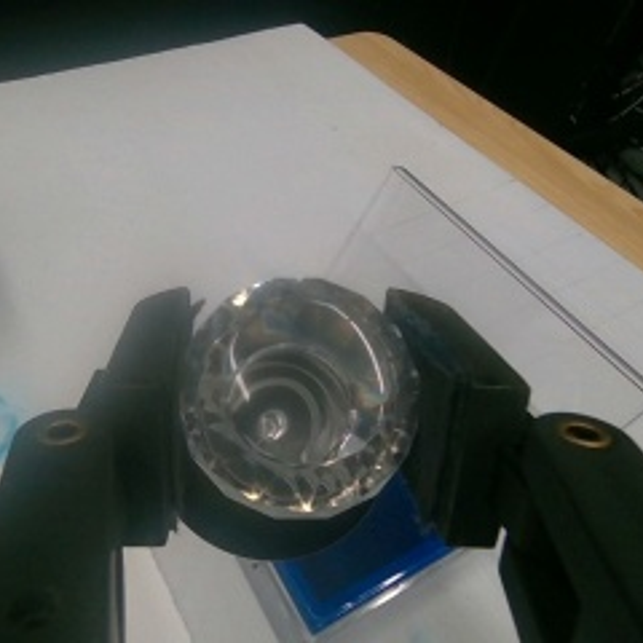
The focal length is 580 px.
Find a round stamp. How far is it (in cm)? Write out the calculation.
Location: (296, 389)
Edge pixels: (298, 279), (298, 518)
Apparent size = 518 - 279 = 239 px
Actual size ≈ 3.5 cm
Depth = focal length · actual size / apparent size = 580 · 3.5 / 239 = 8.5 cm
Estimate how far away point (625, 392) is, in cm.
19.4
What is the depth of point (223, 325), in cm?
8.7
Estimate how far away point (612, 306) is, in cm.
34.0
